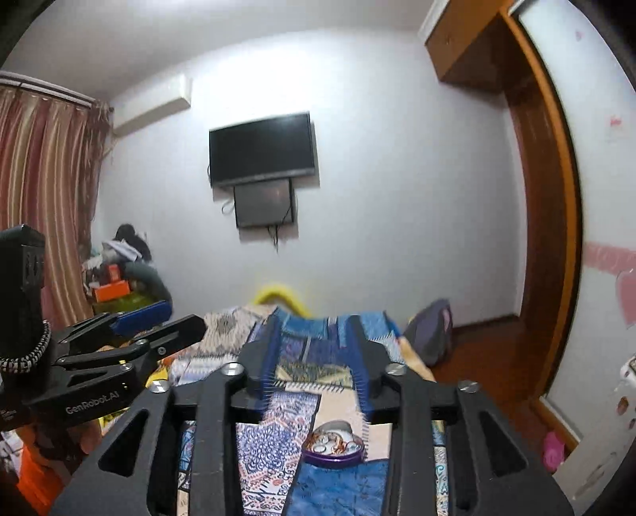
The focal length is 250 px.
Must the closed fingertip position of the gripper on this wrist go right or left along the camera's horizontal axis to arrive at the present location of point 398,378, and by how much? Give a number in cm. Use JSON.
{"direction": "right", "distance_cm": 2.8}

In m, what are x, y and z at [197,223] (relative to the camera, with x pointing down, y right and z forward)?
(-0.291, -0.829, 1.672)

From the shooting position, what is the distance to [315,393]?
0.502m

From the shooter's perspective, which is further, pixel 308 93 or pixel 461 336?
pixel 461 336

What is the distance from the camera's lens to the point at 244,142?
4.871ft

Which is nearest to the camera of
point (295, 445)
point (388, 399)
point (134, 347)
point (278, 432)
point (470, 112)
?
point (388, 399)

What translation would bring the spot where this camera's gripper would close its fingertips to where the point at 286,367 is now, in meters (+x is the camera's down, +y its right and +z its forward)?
(0.232, -0.062, 0.461)

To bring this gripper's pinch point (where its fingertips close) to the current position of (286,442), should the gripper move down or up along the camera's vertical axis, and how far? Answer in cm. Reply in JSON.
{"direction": "down", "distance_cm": 29.6}

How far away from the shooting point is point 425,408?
2.27 inches

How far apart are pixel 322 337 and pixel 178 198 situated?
1.493m

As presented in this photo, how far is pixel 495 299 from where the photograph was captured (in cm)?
162.7

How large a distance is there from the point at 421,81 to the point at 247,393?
7.034 feet

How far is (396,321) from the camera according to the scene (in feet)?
5.550

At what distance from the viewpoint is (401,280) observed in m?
1.643

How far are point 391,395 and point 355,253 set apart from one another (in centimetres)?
159.2

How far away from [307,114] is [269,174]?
49.3 cm

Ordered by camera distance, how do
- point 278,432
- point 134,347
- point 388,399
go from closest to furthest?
point 388,399 < point 134,347 < point 278,432

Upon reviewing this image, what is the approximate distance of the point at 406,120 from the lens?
144.8 cm

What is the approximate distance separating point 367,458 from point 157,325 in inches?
14.59

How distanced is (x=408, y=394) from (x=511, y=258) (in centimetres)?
224.0

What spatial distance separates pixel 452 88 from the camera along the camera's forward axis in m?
1.354

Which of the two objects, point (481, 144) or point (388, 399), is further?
point (481, 144)

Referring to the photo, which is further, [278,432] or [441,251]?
[441,251]

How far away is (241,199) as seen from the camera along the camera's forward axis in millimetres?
1548

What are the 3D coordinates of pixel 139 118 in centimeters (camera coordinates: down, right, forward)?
(-125.1, -146.7, 145.9)

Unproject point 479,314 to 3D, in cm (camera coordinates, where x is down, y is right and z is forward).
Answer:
(43.4, 141.3, 165.7)

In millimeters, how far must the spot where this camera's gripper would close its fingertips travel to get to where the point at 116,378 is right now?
108
